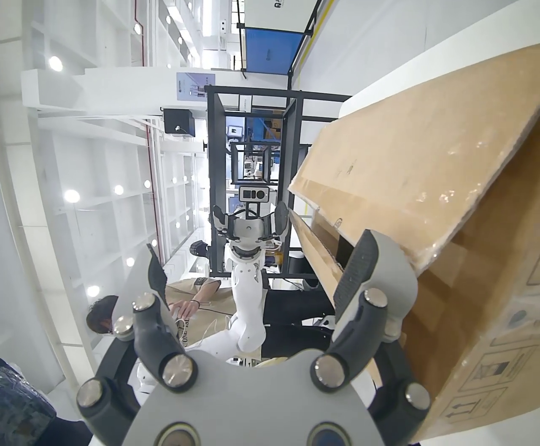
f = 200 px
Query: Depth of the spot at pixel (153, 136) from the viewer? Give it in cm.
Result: 500 cm
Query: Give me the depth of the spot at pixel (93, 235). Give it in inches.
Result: 139 in
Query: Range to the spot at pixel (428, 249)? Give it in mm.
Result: 76 mm
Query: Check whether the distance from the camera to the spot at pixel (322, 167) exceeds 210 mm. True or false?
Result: true
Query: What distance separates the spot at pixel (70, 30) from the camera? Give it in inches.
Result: 100 in
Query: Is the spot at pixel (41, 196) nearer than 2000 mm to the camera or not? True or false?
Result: false
